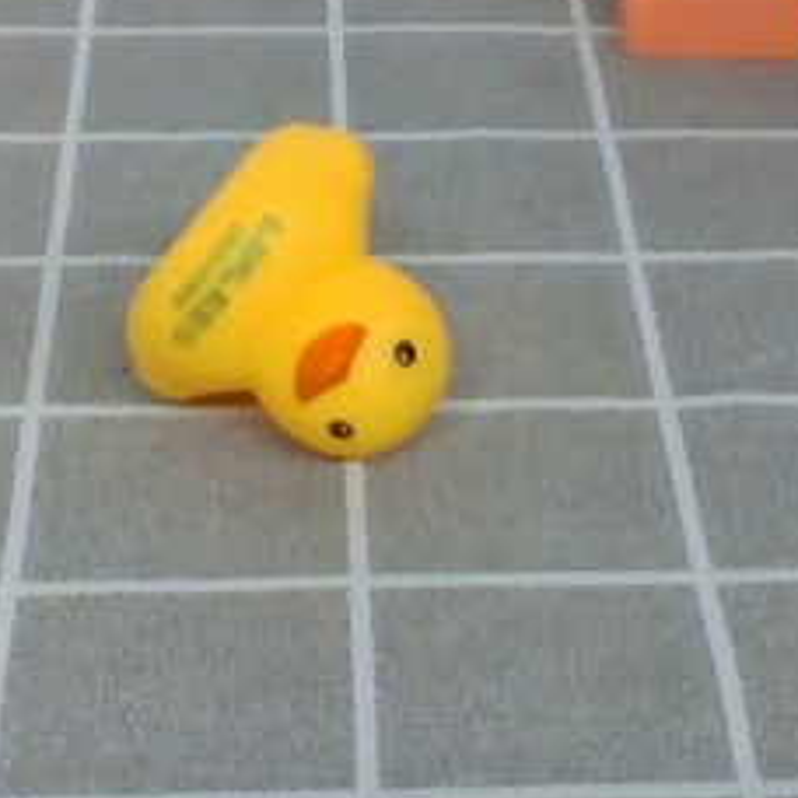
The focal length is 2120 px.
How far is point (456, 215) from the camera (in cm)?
37.0
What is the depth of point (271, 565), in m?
0.303
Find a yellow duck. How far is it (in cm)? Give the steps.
Location: (271, 302)
Edges: (198, 218), (433, 412)
Span in the image = √((433 − 198)² + (412 − 218)²) = 305 px
Real span ≈ 4.5 cm
Depth = focal length × real span / span in the image = 2120 × 4.5 / 305 = 31.3 cm
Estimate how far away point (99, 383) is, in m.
0.334
